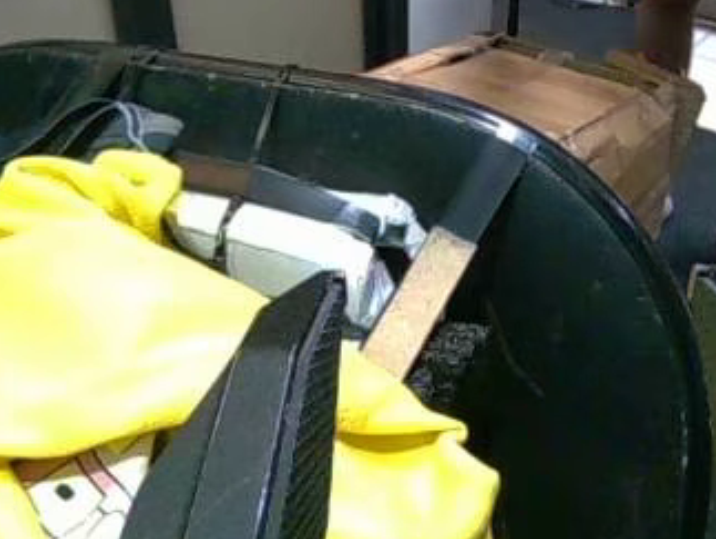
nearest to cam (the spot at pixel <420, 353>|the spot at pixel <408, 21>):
spot at pixel <420, 353>
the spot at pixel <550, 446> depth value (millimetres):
341
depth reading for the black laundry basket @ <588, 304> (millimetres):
324
